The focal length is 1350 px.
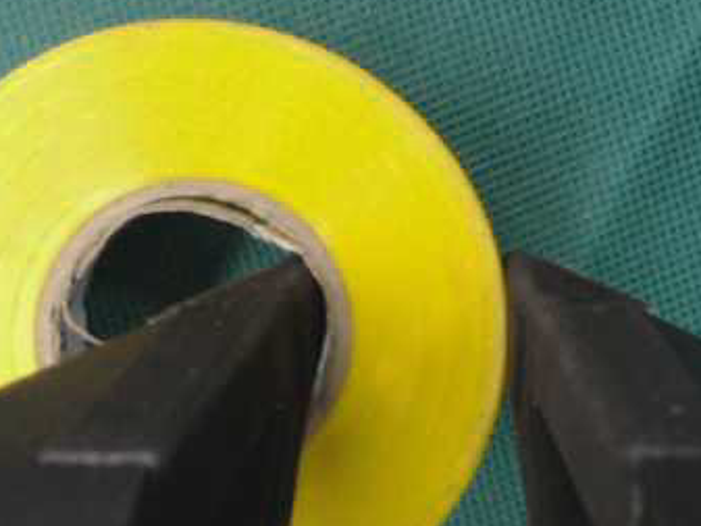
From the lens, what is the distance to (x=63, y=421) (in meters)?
0.099

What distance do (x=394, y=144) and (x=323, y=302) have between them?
0.066 ft

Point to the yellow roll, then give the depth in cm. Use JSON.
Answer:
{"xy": [406, 287], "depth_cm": 14.5}

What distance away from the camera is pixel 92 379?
10.9 cm

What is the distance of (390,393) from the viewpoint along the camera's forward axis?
5.72 inches

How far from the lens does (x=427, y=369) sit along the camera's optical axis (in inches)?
5.72

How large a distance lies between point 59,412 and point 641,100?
4.28 inches

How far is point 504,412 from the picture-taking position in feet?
0.599

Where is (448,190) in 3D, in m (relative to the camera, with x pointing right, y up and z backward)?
(0.010, 0.008, -0.145)

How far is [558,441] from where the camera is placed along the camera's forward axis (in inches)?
4.76

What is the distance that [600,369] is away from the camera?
0.357 ft

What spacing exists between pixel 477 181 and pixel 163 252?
0.043m

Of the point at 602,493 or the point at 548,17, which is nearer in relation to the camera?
the point at 602,493

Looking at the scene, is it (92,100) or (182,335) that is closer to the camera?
(182,335)

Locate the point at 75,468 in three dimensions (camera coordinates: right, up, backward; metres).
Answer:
(-0.018, -0.014, -0.090)

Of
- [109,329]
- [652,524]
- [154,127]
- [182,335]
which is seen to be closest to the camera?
[652,524]

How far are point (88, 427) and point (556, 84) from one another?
0.342 feet

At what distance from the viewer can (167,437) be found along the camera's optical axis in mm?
97
